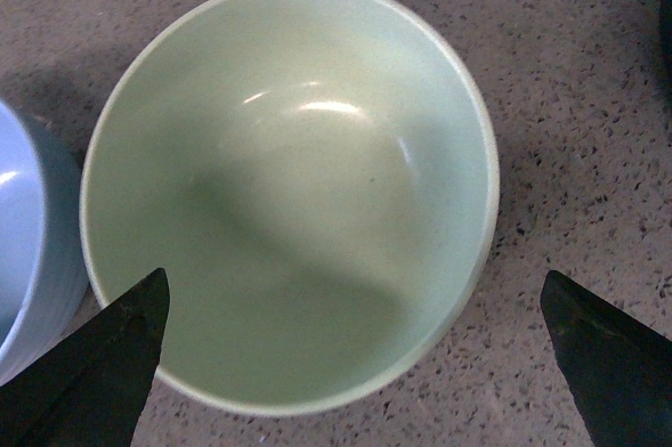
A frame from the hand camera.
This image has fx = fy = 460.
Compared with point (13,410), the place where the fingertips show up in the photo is higher.
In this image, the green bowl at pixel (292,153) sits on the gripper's left.
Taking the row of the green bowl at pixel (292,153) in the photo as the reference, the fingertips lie below it.
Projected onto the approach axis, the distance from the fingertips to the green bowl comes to 9cm.
